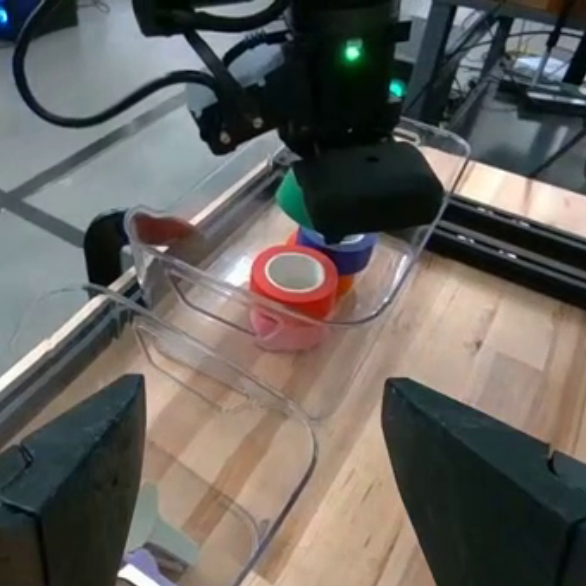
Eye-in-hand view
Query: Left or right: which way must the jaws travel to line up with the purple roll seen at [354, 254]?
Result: right
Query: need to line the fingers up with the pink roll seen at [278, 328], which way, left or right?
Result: right
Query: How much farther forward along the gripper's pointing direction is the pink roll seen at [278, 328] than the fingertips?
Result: approx. 11.1 in
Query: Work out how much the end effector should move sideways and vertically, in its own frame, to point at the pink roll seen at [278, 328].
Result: 1.3 in to the right; 3.7 in down
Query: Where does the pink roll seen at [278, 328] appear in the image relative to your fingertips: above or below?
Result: above
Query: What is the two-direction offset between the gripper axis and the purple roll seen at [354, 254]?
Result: 3.6 in to the right; 1.8 in down
